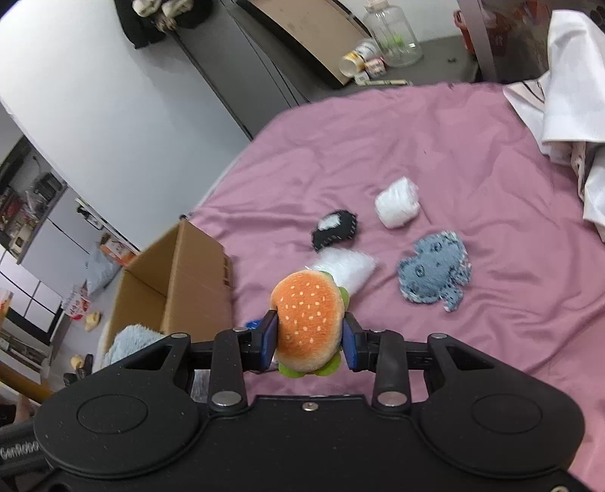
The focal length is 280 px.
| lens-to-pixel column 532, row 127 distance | 24cm. |
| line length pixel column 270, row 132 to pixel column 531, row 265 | 56cm. |
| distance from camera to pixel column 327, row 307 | 13cm. |
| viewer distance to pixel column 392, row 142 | 36cm. |
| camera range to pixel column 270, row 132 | 58cm. |
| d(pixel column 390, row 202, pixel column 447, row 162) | 10cm. |
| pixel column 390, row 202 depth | 27cm. |
